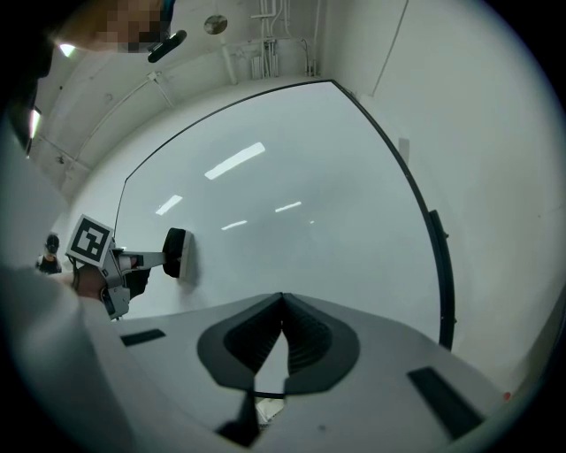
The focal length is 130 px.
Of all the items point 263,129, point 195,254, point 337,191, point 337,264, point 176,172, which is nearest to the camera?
point 337,264

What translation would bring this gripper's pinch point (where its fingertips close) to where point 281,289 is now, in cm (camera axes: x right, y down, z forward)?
(0.3, 5.7, 11.0)

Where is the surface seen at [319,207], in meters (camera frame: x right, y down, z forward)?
(0.065, -0.033, 0.237)

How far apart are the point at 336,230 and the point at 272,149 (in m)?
0.229

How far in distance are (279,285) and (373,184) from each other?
260mm

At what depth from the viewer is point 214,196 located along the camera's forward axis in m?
0.288

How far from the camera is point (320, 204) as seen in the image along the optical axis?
237 mm

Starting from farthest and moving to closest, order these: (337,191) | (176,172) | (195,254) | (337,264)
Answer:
(176,172) > (195,254) > (337,191) > (337,264)

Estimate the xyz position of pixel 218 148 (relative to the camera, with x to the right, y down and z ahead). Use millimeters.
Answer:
(-187, -222, 329)

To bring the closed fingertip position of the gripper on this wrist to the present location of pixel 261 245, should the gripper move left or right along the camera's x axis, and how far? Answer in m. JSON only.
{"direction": "left", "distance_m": 0.035}

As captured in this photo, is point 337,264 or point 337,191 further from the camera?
point 337,191

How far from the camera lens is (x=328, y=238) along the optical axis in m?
0.222

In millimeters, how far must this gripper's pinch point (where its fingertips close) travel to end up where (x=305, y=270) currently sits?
121

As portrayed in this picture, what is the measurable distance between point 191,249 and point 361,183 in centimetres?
39.1

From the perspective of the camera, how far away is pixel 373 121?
262mm

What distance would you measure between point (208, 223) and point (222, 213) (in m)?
0.042

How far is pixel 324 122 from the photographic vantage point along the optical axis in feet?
0.933

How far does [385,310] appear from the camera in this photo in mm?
174

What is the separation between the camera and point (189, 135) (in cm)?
39.2

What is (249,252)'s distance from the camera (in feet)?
0.794

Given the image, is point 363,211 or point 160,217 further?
point 160,217

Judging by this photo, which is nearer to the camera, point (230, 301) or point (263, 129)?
point (230, 301)

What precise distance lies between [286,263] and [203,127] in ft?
1.789

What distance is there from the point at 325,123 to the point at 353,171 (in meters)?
0.159

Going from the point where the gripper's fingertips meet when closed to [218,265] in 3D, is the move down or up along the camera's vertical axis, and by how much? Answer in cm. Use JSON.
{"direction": "down", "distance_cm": 2.9}

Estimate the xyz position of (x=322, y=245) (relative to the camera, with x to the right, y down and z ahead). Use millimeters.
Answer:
(65, 34, 221)

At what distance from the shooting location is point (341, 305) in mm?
174
